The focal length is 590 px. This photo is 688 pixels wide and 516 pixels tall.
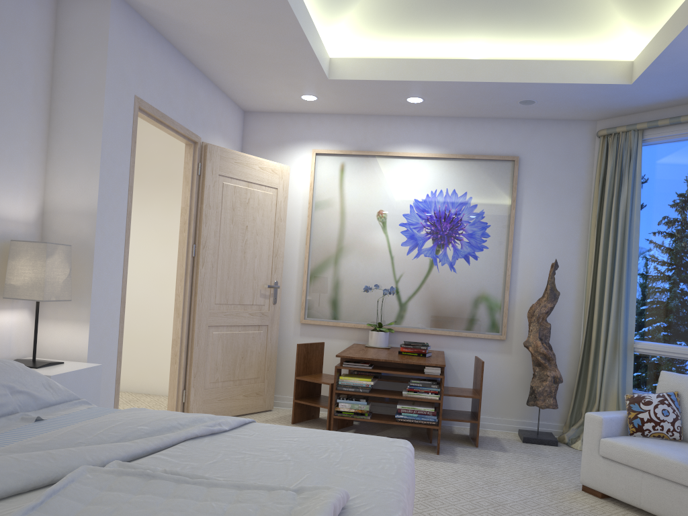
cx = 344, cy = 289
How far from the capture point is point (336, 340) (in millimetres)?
4974

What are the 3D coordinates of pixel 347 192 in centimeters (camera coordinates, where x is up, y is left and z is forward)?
(81, -3, 495)

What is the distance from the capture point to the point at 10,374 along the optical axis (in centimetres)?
225

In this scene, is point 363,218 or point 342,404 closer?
point 342,404

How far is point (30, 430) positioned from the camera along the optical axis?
2.07m

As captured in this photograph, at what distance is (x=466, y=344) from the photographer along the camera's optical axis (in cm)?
481

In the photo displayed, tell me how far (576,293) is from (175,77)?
3338 mm

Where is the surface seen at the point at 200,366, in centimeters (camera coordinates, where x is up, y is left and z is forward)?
(-55, 104, 430)

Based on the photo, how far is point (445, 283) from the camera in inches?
190

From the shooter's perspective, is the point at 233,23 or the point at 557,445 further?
the point at 557,445

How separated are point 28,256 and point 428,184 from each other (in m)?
3.09

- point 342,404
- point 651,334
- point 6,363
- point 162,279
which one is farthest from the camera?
point 162,279

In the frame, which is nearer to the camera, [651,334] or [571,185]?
[651,334]

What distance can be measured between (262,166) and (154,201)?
119cm

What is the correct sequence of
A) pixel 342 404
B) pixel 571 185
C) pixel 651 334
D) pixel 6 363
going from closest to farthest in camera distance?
1. pixel 6 363
2. pixel 342 404
3. pixel 651 334
4. pixel 571 185

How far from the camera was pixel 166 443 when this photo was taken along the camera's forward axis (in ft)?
6.20

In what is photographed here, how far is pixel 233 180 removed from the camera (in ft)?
14.6

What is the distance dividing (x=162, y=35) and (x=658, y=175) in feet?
11.6

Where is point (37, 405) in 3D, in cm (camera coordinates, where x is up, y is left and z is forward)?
(-45, 118, 229)

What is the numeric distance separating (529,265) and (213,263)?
96.7 inches

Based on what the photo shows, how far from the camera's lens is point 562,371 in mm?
4697

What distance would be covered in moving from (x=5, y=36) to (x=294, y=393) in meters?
2.88

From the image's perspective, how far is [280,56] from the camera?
3.77m
